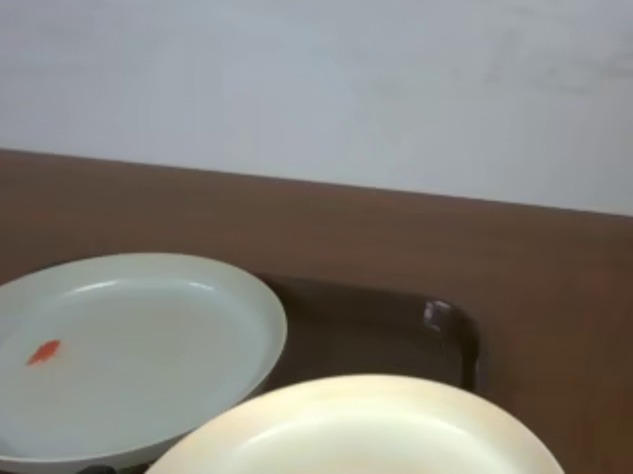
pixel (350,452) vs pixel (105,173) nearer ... pixel (350,452)
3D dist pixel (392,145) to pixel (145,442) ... 37 cm
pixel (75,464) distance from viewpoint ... 32 cm
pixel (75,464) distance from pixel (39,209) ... 32 cm
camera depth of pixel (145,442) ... 34 cm
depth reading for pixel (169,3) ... 61 cm
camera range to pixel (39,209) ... 59 cm
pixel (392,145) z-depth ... 62 cm
